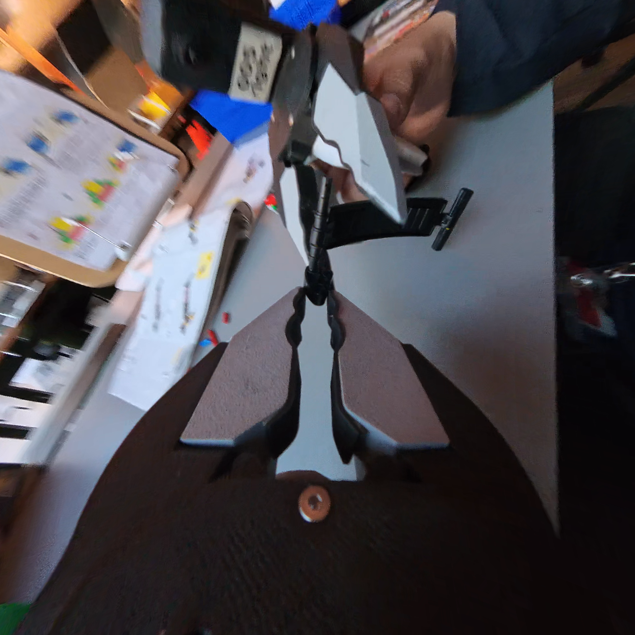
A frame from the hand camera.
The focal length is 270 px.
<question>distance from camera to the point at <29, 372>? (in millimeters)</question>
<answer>1887 millimeters</answer>
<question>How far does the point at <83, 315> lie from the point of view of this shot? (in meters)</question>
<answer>1.839 meters</answer>
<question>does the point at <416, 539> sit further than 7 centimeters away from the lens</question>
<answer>No</answer>
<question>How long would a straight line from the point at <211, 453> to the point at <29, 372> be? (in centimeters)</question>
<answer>274.4 centimeters</answer>
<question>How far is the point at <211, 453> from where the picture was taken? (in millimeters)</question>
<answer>62 millimeters</answer>
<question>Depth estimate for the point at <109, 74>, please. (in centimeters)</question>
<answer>148.6 centimeters</answer>
